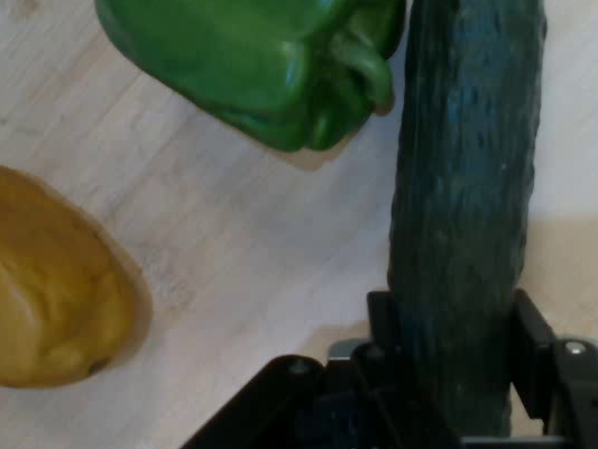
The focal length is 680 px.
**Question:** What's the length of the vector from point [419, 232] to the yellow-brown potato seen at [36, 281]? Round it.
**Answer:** Approx. 0.13 m.

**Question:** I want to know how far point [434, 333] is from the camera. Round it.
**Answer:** Approx. 0.15 m.

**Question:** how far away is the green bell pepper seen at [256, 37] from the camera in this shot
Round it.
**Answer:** Approx. 0.17 m.

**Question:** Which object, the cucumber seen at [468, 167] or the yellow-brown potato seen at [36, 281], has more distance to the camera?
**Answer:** The yellow-brown potato.

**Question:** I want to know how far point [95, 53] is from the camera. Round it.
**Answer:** Approx. 0.26 m.

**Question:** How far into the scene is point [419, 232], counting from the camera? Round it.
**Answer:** Approx. 0.16 m.

